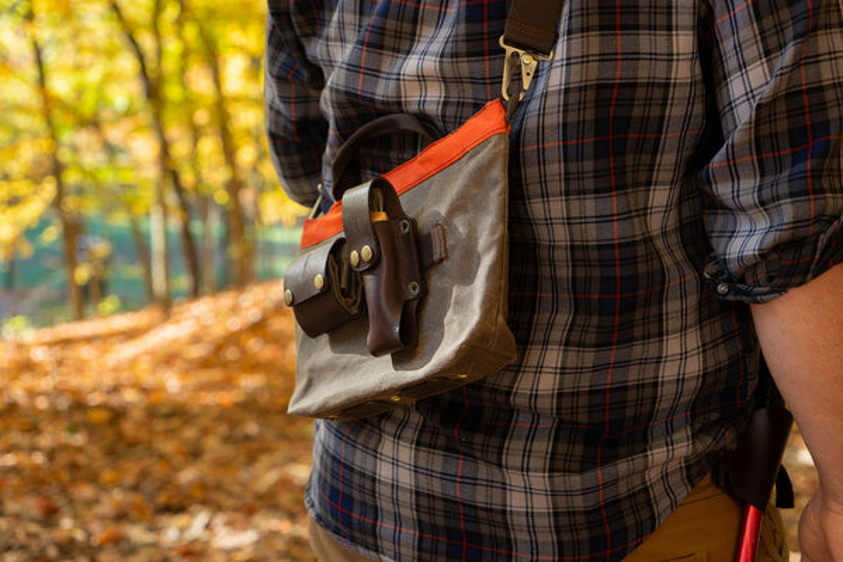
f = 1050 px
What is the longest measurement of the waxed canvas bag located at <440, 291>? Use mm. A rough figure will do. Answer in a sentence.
My estimate is 303 mm.
